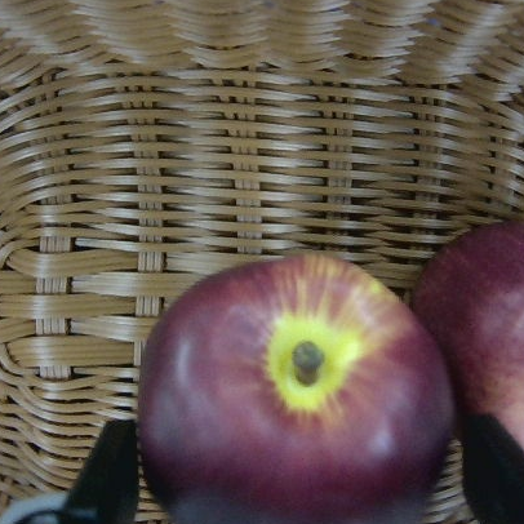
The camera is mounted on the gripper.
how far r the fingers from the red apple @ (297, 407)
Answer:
around 3.3cm
